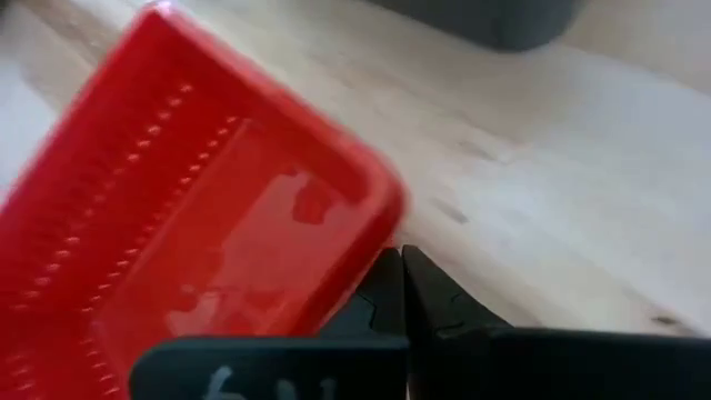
1. does the point at <99, 102> sit further than 0.073 meters away from the lens
yep
2. Which of the point at <688, 108> and the point at <559, 368> is the camera farther from?
the point at <688, 108>
3. distance from camera to the point at <632, 66>? Answer in m.
0.138 meters
4. Compared with the point at <498, 181>, is the point at <21, 323> farther from the camera?
yep
5. Distance of the point at <512, 45> from the lens? Answer in m.
0.153 meters
6. Please compute the straight-line distance between the point at <21, 323> and the point at <99, 102>. Answer in m.
0.113 meters
7. Give me the direct distance from the point at <559, 368> to the point at <632, 66>. Answer in m.
0.151 meters
